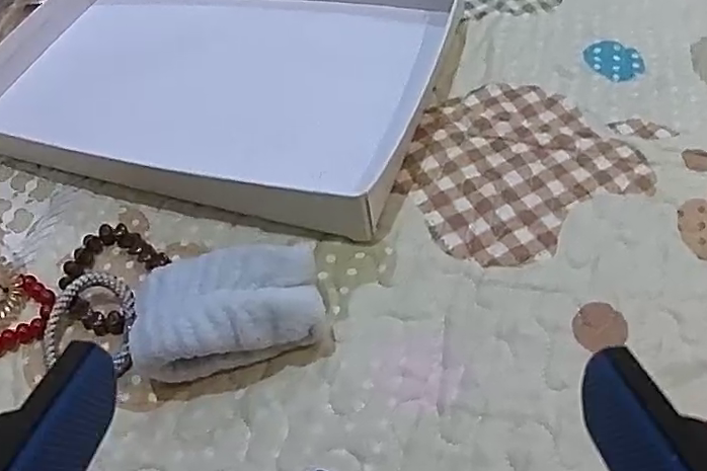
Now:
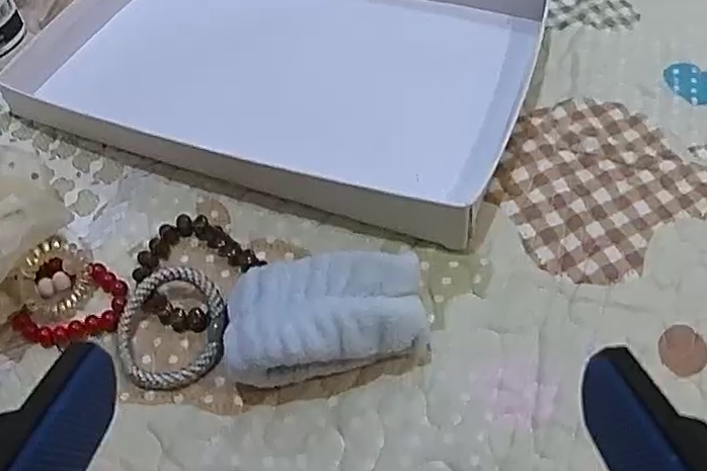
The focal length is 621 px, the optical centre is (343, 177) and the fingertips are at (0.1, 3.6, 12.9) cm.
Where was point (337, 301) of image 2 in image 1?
[229, 293]
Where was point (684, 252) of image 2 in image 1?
[601, 229]
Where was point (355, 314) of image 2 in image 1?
[246, 306]
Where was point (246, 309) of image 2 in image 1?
[147, 306]
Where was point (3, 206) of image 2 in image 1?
out of view
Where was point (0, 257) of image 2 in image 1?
out of view
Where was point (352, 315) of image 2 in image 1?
[244, 307]
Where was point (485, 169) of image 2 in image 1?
[386, 159]
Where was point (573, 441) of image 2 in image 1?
[481, 423]
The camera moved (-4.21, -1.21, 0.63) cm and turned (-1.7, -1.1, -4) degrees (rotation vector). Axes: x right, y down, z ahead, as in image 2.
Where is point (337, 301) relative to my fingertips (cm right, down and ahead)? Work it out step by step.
Same point in image 1: (229, 293)
Lens distortion: small
Corrected for the turn = (229, 293) rotated by (1.7, 1.1, 4) degrees = (235, 266)
Parallax in x = 235 - 337 = -102 px
Pixels from centre = 235 - 343 = -108 px
Depth = (focal length * move right - pixels from centre * move ahead) / parallax = (621 * (-4.21) - (-108) * 0.63) / (-102) = (-2614.41 - (-68.04)) / (-102) = -2546.37 / (-102) = 25.0 cm
Right of the camera = (x - centre x) * depth / focal length = (337 - 343) * 25.0 / 621 = -0.2 cm
Down from the camera = (y - centre y) * depth / focal length = (301 - 177) * 25.0 / 621 = 5.0 cm
From the fingertips = (right, down, depth) - fingertips = (-0.2, 5.0, 25.0) - (0.1, 3.6, 12.9) = (-0.3, 1.4, 12.1) cm
Between the fingers? no
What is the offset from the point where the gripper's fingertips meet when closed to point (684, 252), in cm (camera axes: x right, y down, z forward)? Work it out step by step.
Same point in image 1: (601, 229)
Lens distortion: too large to triangulate
Depth by eye ~ 27.9 cm
Right of the camera ~ 17.3 cm
Down from the camera ~ 3.8 cm
From the fingertips = (right, down, depth) - fingertips = (17.3, 3.8, 27.9) - (0.1, 3.6, 12.9) = (17.2, 0.2, 15.0) cm
Between the fingers? no
